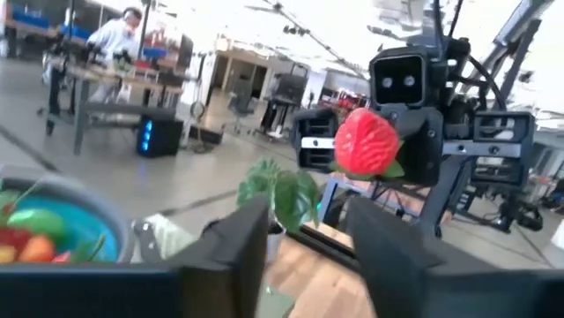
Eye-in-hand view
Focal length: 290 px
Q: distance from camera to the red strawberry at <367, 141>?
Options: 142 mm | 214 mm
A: 142 mm
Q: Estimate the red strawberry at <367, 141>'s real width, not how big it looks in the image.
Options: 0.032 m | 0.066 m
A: 0.032 m
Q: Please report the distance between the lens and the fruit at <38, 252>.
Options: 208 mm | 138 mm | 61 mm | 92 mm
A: 208 mm
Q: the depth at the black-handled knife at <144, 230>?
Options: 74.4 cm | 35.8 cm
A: 35.8 cm
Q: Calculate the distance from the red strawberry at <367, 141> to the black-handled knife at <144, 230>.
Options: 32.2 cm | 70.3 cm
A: 32.2 cm
